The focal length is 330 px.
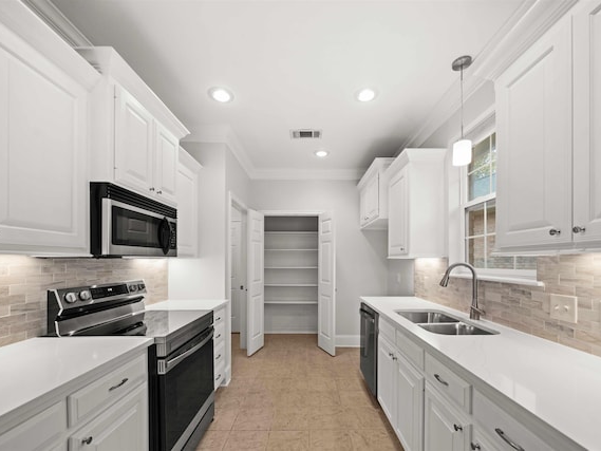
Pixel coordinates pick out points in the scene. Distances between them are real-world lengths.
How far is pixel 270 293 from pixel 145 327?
3717mm

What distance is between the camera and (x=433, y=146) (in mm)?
3184

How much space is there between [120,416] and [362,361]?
2.53 meters

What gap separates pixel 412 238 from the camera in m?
2.97

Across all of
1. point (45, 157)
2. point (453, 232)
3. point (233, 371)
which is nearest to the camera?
point (45, 157)

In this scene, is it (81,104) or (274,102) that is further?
(274,102)

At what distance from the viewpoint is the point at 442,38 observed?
1.97 metres

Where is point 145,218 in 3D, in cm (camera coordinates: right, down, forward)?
(-98, -5, 211)

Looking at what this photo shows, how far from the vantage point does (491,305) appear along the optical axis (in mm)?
2193

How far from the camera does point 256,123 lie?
3.34 m

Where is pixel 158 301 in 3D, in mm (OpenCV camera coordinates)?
(-1352, 728, 3180)

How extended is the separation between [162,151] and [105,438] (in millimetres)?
1723

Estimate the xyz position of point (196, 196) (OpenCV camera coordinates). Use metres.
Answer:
(-1.04, -0.29, 3.35)

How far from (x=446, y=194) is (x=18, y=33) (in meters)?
2.91

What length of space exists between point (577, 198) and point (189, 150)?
10.8 feet

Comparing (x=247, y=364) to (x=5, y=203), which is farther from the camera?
(x=247, y=364)

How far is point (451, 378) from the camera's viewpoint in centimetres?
145

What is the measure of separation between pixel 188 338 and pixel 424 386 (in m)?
1.44

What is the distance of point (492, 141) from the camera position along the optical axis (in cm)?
240

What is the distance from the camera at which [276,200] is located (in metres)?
5.15

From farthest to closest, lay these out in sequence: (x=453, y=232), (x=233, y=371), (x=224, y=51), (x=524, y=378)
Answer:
1. (x=233, y=371)
2. (x=453, y=232)
3. (x=224, y=51)
4. (x=524, y=378)

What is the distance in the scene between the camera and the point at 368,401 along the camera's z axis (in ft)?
10.1

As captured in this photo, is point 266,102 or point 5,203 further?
point 266,102
